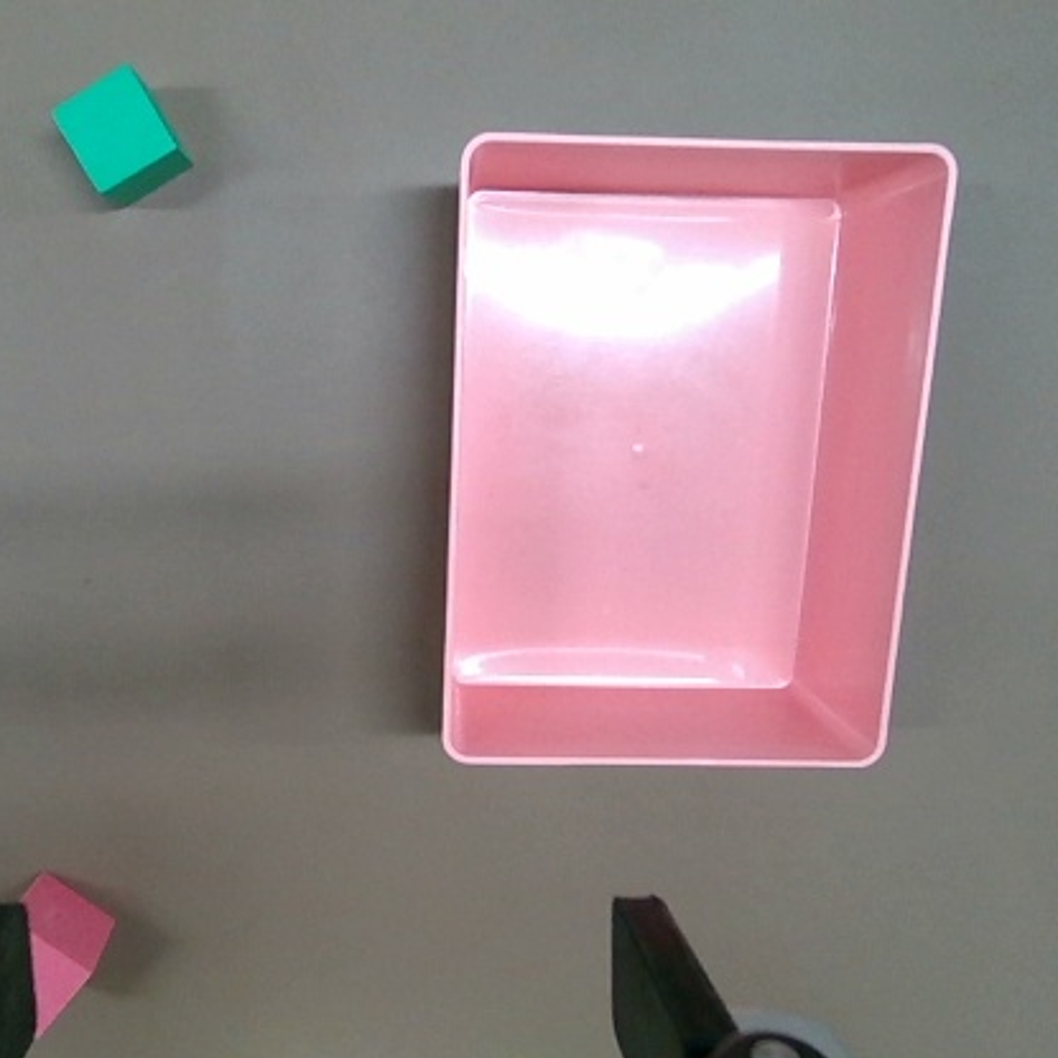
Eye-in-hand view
Query: How wide is the green cube located at column 131, row 154 from the gripper's point of view? (Unit: cm) Round it. Say it as you would aloud.
Result: Five centimetres
Query: How wide is the pink bin from the gripper's point of view? (Unit: cm) Round it. Say it as you would aloud.
Result: Twenty-five centimetres
Query: From the camera, how far is the green cube located at column 131, row 154? (Unit: cm) Round it. Say it as you would aloud.
Result: Fifty-two centimetres
Query: What's the length of the vector from the pink bin located at column 697, row 322 to the green cube located at column 131, row 154? (Unit: cm) Round it. Say it as you would aloud.
Result: Thirty-three centimetres
